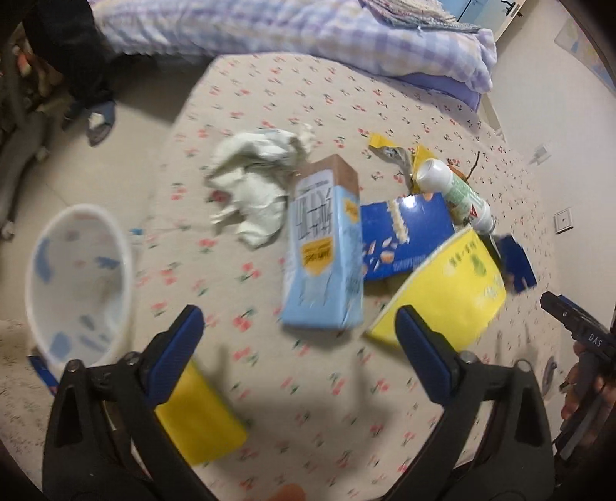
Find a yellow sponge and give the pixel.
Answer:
[195,420]

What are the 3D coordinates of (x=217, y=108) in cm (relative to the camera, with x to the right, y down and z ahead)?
(-9.7, -16.0, 23.8)

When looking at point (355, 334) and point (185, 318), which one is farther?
point (355, 334)

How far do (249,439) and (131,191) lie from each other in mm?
615

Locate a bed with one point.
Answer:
[270, 26]

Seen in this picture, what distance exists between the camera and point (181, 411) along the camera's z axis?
4.34 inches

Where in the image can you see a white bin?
[77, 277]

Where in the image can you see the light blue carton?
(322, 254)

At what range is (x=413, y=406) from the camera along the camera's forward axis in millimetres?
163

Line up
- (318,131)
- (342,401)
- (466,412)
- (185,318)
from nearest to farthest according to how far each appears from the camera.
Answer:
1. (466,412)
2. (185,318)
3. (342,401)
4. (318,131)

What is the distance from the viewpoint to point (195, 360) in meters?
0.153

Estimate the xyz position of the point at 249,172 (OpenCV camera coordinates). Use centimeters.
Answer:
(-3.8, -5.4, 17.4)

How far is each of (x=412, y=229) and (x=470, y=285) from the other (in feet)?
0.206

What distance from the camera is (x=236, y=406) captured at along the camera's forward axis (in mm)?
145

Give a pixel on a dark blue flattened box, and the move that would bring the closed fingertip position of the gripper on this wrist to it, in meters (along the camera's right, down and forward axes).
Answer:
(404, 234), offset (0.081, -0.041, 0.038)

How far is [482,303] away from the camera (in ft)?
0.412

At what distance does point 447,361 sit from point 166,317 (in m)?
0.189

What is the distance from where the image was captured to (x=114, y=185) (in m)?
0.494

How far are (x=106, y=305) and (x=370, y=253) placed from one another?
41.5 centimetres

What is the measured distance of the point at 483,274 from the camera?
13.9 cm

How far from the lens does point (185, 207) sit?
19.5 centimetres

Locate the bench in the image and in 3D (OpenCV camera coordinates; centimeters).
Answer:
[308,96], at (1.3, -18.3, 25.7)

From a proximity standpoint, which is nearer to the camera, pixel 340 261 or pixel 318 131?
pixel 340 261
